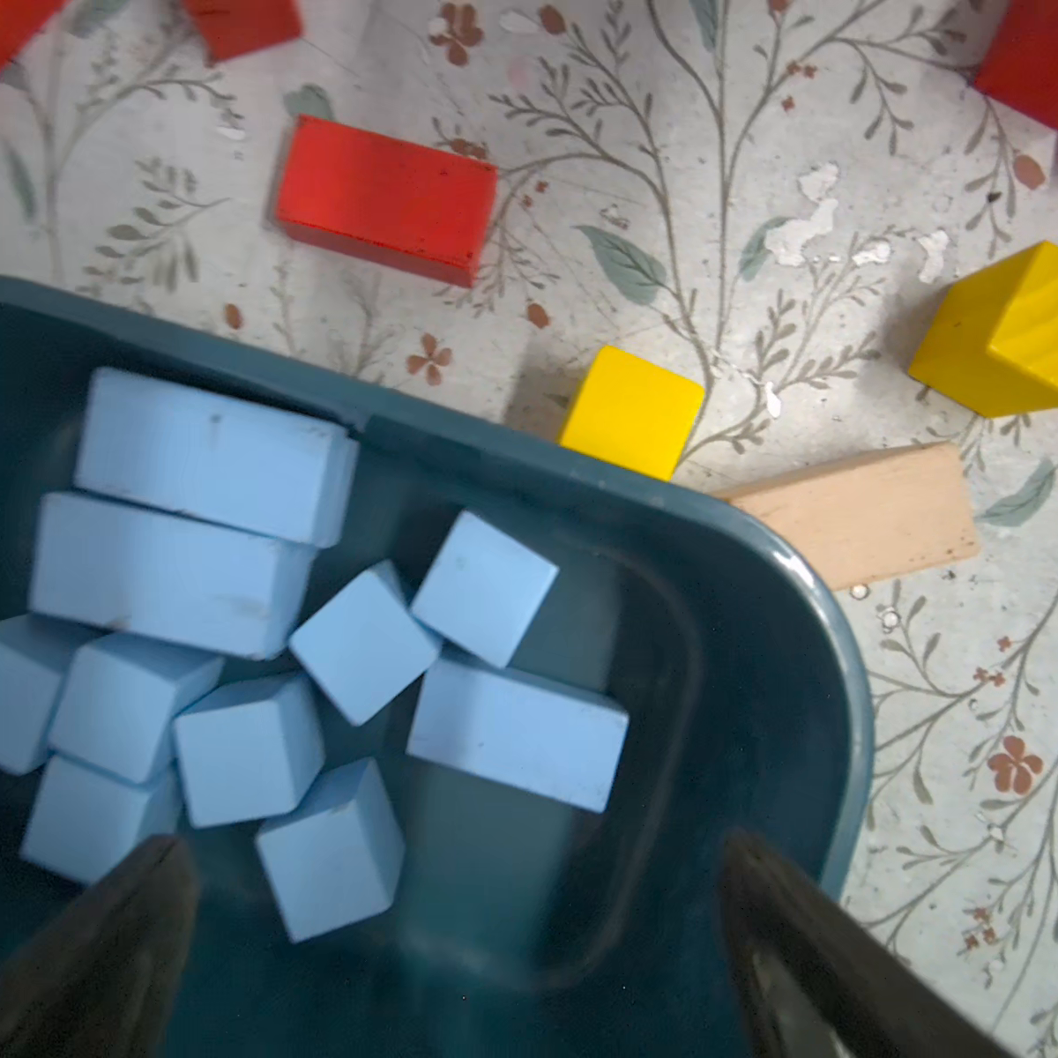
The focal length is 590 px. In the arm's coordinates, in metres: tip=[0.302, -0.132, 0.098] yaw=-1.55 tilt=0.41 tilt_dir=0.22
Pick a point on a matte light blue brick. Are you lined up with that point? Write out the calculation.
Matte light blue brick: pixel (138, 570)
Going straight down, the gripper lands at: (493, 705)
Offset right in the image ≈ -0.090 m
Offset up in the image ≈ 0.035 m
Image right, in the arm's axes = (cos(yaw), sin(yaw)) = (cos(-1.55), sin(-1.55)) = (0.021, -1.000)
Image up, in the arm's axes = (-sin(yaw), cos(yaw)) = (1.000, 0.021)
Move = offset right × image right + offset up × image up = -0.090 × (0.021, -1.000) + 0.035 × (1.000, 0.021) = (0.033, 0.091) m
Goal = tip + move = (0.302, -0.132) + (0.033, 0.091) = (0.335, -0.041) m
Length of the move = √(0.033² + 0.091²) = 0.097 m
Lined up (within 0.02 m)? 0.097 ≥ 0.02, so no
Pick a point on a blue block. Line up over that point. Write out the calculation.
Blue block: pixel (227, 460)
Going straight down, the gripper lands at: (493, 705)
Offset right in the image ≈ -0.065 m
Offset up in the image ≈ 0.061 m
Image right, in the arm's axes = (cos(yaw), sin(yaw)) = (cos(-1.55), sin(-1.55)) = (0.021, -1.000)
Image up, in the arm's axes = (-sin(yaw), cos(yaw)) = (1.000, 0.021)
Move = offset right × image right + offset up × image up = -0.065 × (0.021, -1.000) + 0.061 × (1.000, 0.021) = (0.060, 0.066) m
Goal = tip + move = (0.302, -0.132) + (0.060, 0.066) = (0.362, -0.066) m
Length of the move = √(0.060² + 0.066²) = 0.089 m
Already lined up (within 0.02 m)? 0.089 ≥ 0.02, so no
